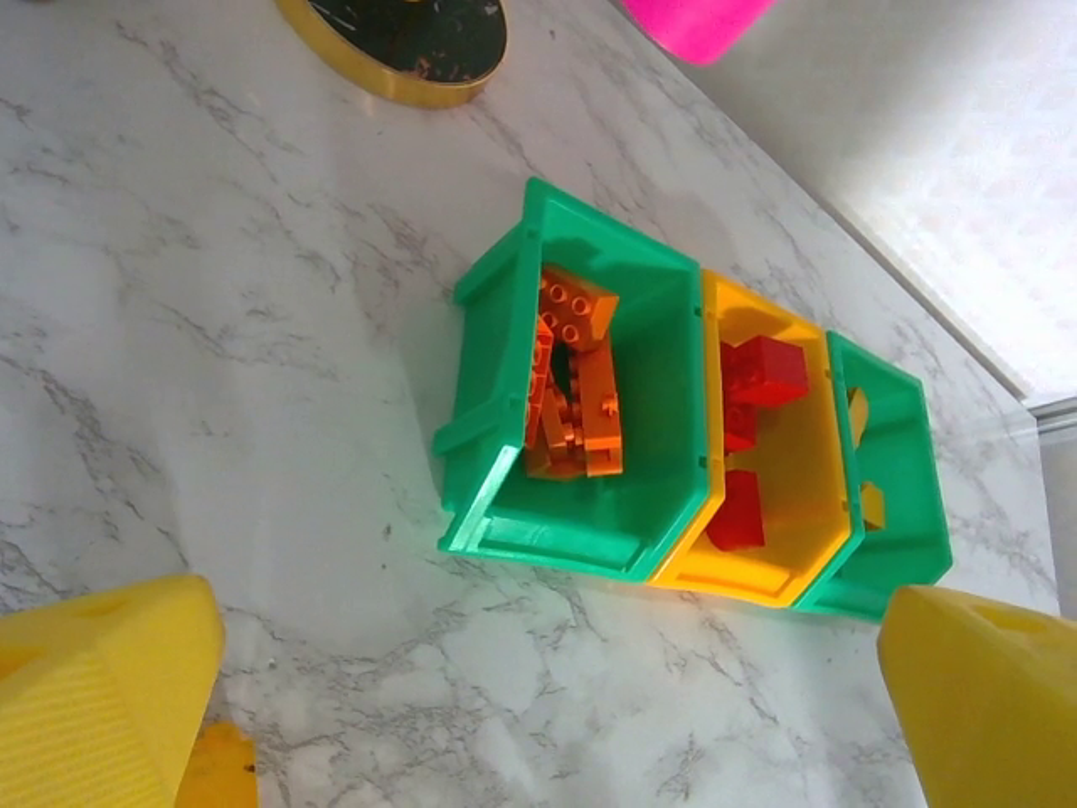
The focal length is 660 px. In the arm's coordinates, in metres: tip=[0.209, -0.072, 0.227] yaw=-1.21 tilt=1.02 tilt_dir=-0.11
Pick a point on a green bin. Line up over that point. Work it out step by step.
Green bin: pixel (660, 428)
Where the gripper would land: (224, 624)
Gap right in the picture ~ 0.195 m
Gap up in the picture ~ 0.105 m
Picture right, in the arm's axes = (cos(yaw), sin(yaw)) = (cos(-1.21), sin(-1.21)) = (0.353, -0.936)
Picture up, in the arm's axes = (-sin(yaw), cos(yaw)) = (0.936, 0.353)
Move = gap right * picture right + gap up * picture up = 0.195 * (0.353, -0.936) + 0.105 * (0.936, 0.353) = (0.167, -0.145) m
Target = tip + move = (0.209, -0.072) + (0.167, -0.145) = (0.376, -0.217) m
Distance to move = sqrt(0.167**2 + (-0.145)**2) = 0.221 m
Lined up to begin with (within 0.02 m)? 0.221 >= 0.02, so no
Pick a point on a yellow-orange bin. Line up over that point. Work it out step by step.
Yellow-orange bin: pixel (795, 458)
Where the gripper would land: (224, 624)
Gap right in the picture ~ 0.315 m
Gap up in the picture ~ 0.107 m
Picture right, in the arm's axes = (cos(yaw), sin(yaw)) = (cos(-1.21), sin(-1.21)) = (0.353, -0.936)
Picture up, in the arm's axes = (-sin(yaw), cos(yaw)) = (0.936, 0.353)
Move = gap right * picture right + gap up * picture up = 0.315 * (0.353, -0.936) + 0.107 * (0.936, 0.353) = (0.211, -0.257) m
Target = tip + move = (0.209, -0.072) + (0.211, -0.257) = (0.420, -0.329) m
Distance to move = sqrt(0.211**2 + (-0.257)**2) = 0.333 m
Lined up to begin with (within 0.02 m)? 0.333 >= 0.02, so no
